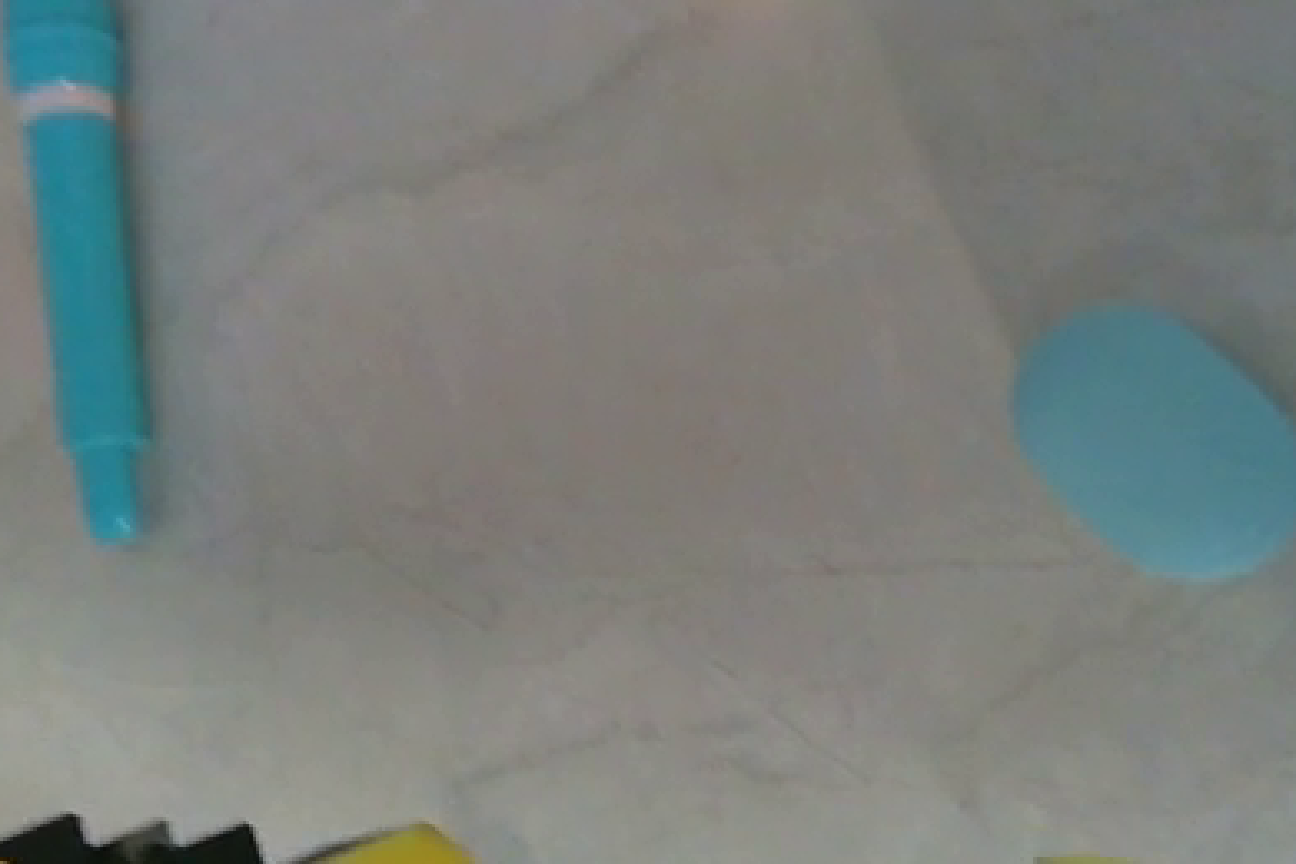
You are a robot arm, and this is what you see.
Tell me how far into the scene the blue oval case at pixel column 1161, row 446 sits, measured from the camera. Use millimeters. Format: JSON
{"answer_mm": 252}
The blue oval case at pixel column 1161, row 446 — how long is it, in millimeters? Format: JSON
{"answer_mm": 59}
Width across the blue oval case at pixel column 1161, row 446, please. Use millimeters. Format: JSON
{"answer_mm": 41}
